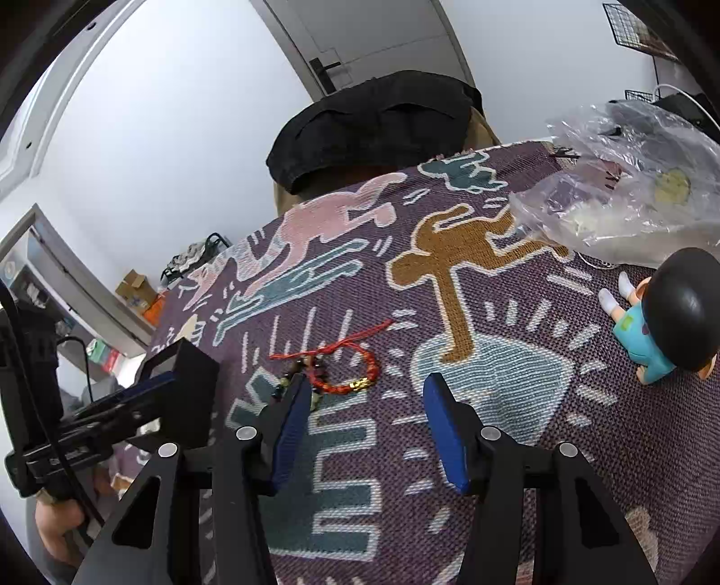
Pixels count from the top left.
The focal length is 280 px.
Could you estimate how far the spot at pixel (313, 92) is from the camera in centimetres? 113.4
Tell me the distance between the camera and the spot at pixel (362, 127). Report lengths in centimetres. 49.0
Need the closer of the spot at pixel (461, 368) and the spot at pixel (540, 476) to the camera. spot at pixel (540, 476)
Work out which of the spot at pixel (402, 88) and the spot at pixel (269, 466) is closer to the camera. spot at pixel (269, 466)
Guess how far the spot at pixel (274, 82) is from the lens. Report lengths in centimetres. 106.3
